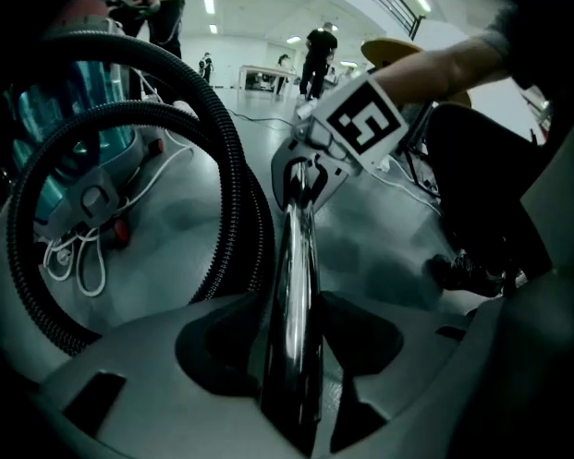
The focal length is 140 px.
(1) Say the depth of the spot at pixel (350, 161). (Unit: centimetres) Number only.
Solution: 16.3
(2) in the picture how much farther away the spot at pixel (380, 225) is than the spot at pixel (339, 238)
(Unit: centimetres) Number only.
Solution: 5.5
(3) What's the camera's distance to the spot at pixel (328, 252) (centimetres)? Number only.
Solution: 24.0
